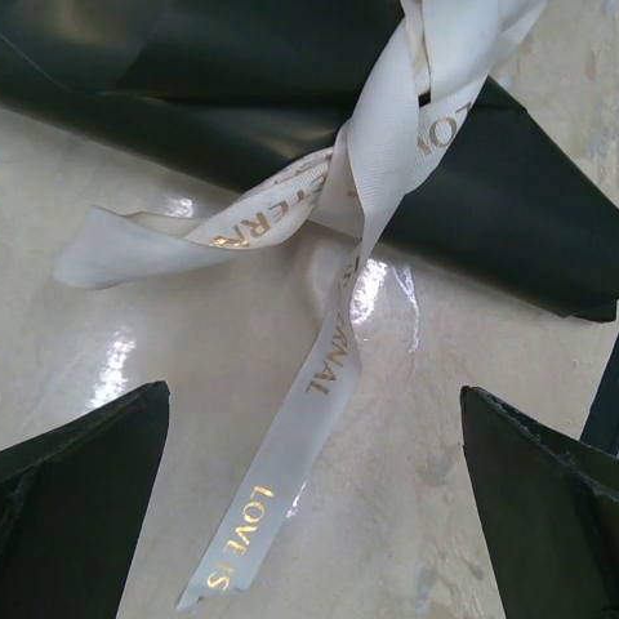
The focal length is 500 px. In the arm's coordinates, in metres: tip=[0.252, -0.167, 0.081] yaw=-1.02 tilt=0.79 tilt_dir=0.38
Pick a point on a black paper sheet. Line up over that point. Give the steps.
Black paper sheet: at (222, 90)
Where the gripper would land: (291, 358)
Error right in the picture ≈ -0.026 m
Error up in the picture ≈ 0.090 m
Picture right, in the arm's axes = (cos(yaw), sin(yaw)) = (cos(-1.02), sin(-1.02)) = (0.523, -0.852)
Picture up, in the arm's axes = (-sin(yaw), cos(yaw)) = (0.852, 0.523)
Move = error right · picture right + error up · picture up = -0.026 · (0.523, -0.852) + 0.090 · (0.852, 0.523) = (0.063, 0.069) m
New position = tip + move = (0.252, -0.167) + (0.063, 0.069) = (0.315, -0.098) m
Distance to move = √(0.063² + 0.069²) = 0.093 m
Already lined up (within 0.02 m)? 0.093 ≥ 0.02, so no
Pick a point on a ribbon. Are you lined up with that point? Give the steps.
Ribbon: at (445, 45)
Where the gripper would land: (291, 358)
Error right in the picture ≈ 0.044 m
Error up in the picture ≈ 0.109 m
Picture right, in the arm's axes = (cos(yaw), sin(yaw)) = (cos(-1.02), sin(-1.02)) = (0.523, -0.852)
Picture up, in the arm's axes = (-sin(yaw), cos(yaw)) = (0.852, 0.523)
Move = error right · picture right + error up · picture up = 0.044 · (0.523, -0.852) + 0.109 · (0.852, 0.523) = (0.116, 0.020) m
New position = tip + move = (0.252, -0.167) + (0.116, 0.020) = (0.368, -0.147) m
Distance to move = √(0.116² + 0.020²) = 0.118 m
Lined up (within 0.02 m)? 0.118 ≥ 0.02, so no
